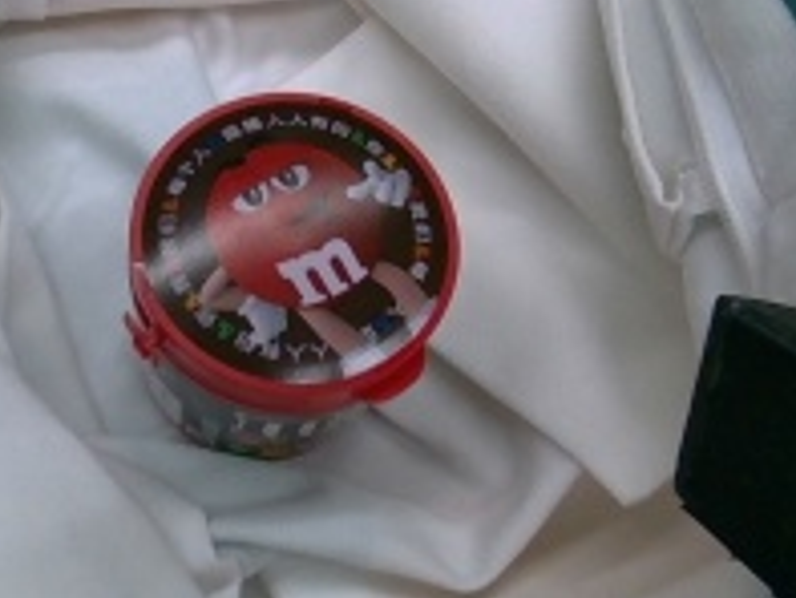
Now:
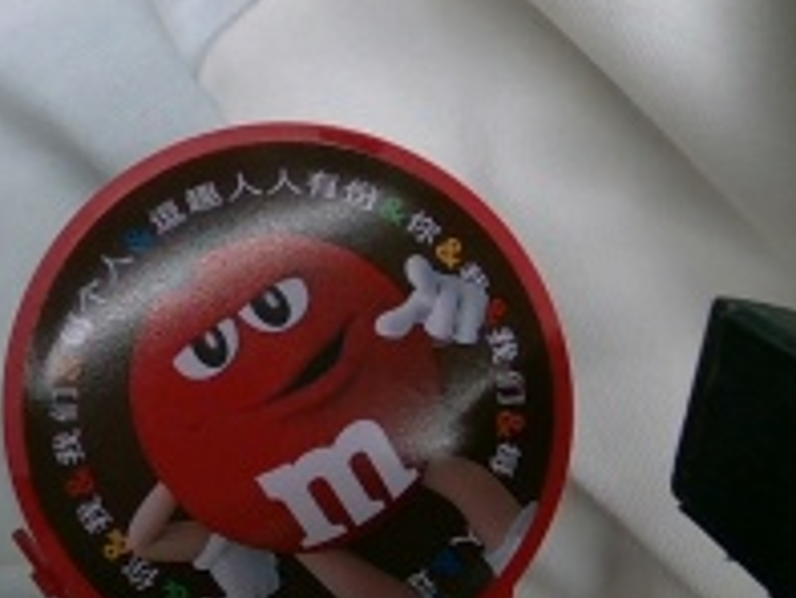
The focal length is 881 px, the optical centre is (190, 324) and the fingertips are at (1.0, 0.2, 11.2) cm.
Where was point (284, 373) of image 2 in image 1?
[294, 211]
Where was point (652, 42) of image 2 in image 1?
[530, 106]
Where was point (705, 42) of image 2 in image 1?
[562, 109]
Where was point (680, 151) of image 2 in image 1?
[556, 188]
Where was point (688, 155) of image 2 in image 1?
[559, 185]
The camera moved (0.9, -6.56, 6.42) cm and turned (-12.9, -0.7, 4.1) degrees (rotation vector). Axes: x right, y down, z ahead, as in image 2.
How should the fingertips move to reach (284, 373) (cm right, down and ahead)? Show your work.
In image 1: (294, 211)
Lens distortion: small
With the camera's turn undone = (294, 211) rotated by (12.9, 0.7, -4.1) degrees = (295, -9)
Shift in y = -9 - 373 = -382 px
Pixels from centre = -9 - 324 = -333 px
Depth = (focal length * move down - pixels from centre * move ahead) / shift = (881 * (-6.56) - (-333) * 6.42) / (-382) = (-5779.36 - (-2137.86)) / (-382) = -3641.5 / (-382) = 9.5 cm
Right of the camera = (x - centre x) * depth / focal length = (284 - 190) * 9.5 / 881 = 1.0 cm
Down from the camera = (y - centre y) * depth / focal length = (373 - 324) * 9.5 / 881 = 0.5 cm
From the fingertips = (right, down, depth) - fingertips = (1.0, 0.5, 9.5) - (1.0, 0.2, 11.2) = (0.0, 0.3, -1.7) cm
Would the fingertips close on that exact spot? yes
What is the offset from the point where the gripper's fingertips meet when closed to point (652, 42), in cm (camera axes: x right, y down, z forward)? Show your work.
In image 1: (530, 106)
Lens distortion: small
With the camera's turn undone = (530, 106) rotated by (12.9, 0.7, -4.1) degrees = (549, -150)
Shift in y = -150 - 42 = -192 px
Pixels from centre = -150 - 324 = -474 px
Depth = (focal length * move down - pixels from centre * move ahead) / shift = (881 * (-6.56) - (-474) * 6.42) / (-192) = (-5779.36 - (-3043.08)) / (-192) = -2736.28 / (-192) = 14.3 cm
Right of the camera = (x - centre x) * depth / focal length = (652 - 190) * 14.3 / 881 = 7.5 cm
Down from the camera = (y - centre y) * depth / focal length = (42 - 324) * 14.3 / 881 = -4.6 cm
From the fingertips = (right, down, depth) - fingertips = (7.5, -4.6, 14.3) - (1.0, 0.2, 11.2) = (6.5, -4.8, 3.1) cm
Would the fingertips close on that exact spot? no
